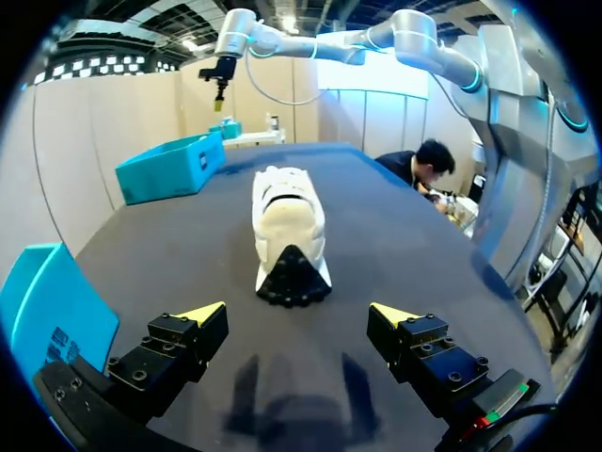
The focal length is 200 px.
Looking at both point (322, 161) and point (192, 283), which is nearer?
point (192, 283)

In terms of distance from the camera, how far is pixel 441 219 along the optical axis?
1.244 ft

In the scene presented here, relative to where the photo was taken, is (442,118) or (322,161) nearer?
(322,161)

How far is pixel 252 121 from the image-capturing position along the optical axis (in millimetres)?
2151

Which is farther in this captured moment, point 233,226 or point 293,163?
point 293,163

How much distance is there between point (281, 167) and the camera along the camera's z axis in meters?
0.670

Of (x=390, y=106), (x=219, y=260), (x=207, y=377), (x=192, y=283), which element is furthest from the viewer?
(x=390, y=106)

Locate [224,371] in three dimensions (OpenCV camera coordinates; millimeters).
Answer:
(-74, 140, 152)

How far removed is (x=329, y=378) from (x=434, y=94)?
273.0cm

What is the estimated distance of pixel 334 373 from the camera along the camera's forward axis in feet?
0.505

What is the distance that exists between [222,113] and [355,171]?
2321 millimetres

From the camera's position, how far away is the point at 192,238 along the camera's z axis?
33.6 cm

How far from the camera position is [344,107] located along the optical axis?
1872mm

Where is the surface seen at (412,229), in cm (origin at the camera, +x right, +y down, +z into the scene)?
(22.5, -0.3, 35.0)

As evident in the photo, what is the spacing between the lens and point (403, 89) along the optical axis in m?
1.160

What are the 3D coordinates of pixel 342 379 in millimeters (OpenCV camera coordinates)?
(42, 141, 148)

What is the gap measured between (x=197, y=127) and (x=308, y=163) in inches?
96.24

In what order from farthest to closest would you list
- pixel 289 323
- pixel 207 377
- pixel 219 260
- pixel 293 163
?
pixel 293 163
pixel 219 260
pixel 289 323
pixel 207 377

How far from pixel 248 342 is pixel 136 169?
580mm

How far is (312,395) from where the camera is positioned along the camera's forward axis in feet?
0.447

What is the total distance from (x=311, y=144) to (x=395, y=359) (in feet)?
3.590

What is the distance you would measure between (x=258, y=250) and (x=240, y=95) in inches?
99.63

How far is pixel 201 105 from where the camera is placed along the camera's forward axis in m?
2.067
